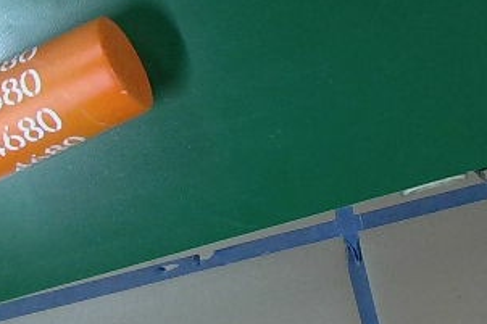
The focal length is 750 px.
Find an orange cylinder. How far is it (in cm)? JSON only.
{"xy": [74, 86], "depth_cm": 32.3}
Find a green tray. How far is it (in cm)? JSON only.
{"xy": [362, 36], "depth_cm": 35.0}
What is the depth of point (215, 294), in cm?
43.8
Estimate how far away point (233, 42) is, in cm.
34.9
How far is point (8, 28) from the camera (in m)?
0.348
